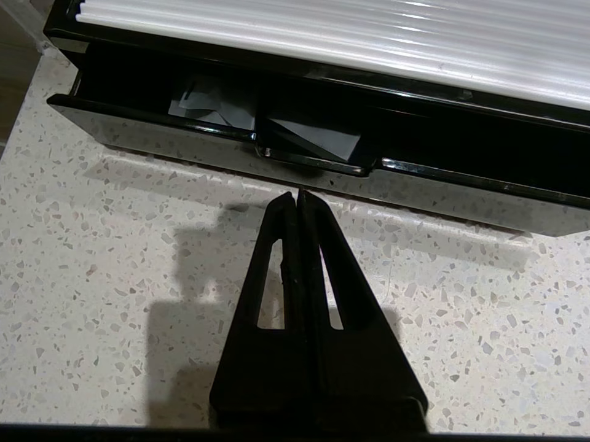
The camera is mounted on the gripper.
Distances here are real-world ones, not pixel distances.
Pixel 202,24 and pixel 64,333 are 0.152 meters apart.
From the lens, pixel 504,21 is about 0.139 meters away.
The distance between the camera and pixel 555,201 comes out to 0.139 meters.
Looking through the camera, pixel 64,333 is about 0.182 meters away.
Out of pixel 516,65 and pixel 386,296, the one further from the camera is pixel 386,296.
Judging by eye, pixel 202,24 is 0.139 meters from the camera.
The Euclidean distance from pixel 504,21 to pixel 109,278 measures 0.192 meters.
Along the camera's viewing axis, pixel 109,278 is 0.187 meters out.
